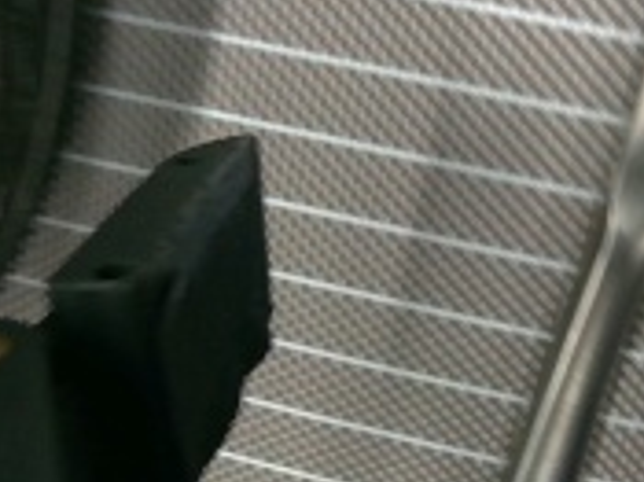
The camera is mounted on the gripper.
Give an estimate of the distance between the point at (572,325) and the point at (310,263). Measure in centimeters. About 4.6 cm
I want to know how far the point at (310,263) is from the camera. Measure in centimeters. About 14.0 cm
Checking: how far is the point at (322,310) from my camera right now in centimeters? About 14.2 cm
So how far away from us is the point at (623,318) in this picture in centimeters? About 12.7 cm
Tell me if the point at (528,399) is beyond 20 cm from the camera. No
